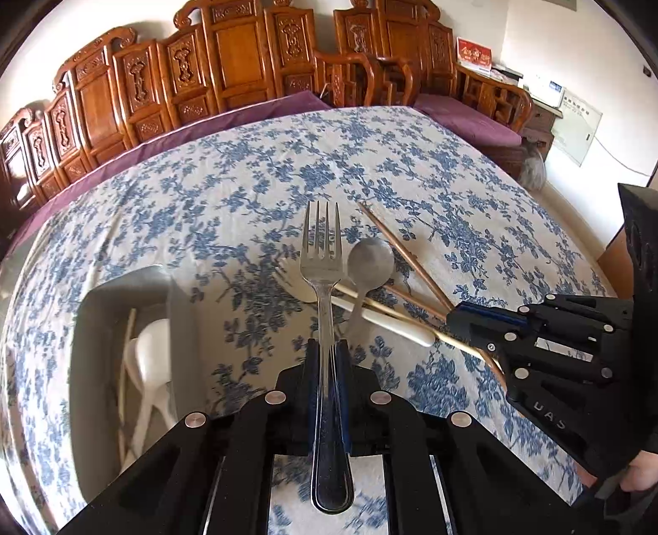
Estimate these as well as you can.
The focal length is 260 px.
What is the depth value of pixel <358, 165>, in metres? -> roughly 0.369 m
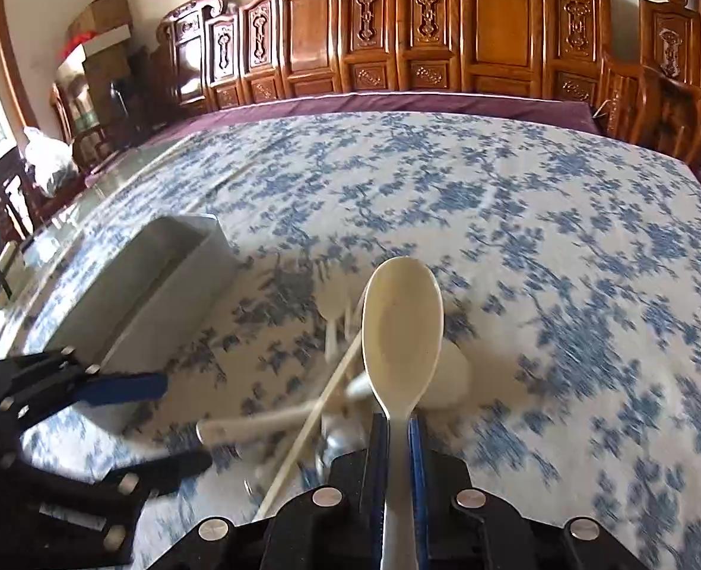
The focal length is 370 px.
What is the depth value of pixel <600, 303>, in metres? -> roughly 0.235 m
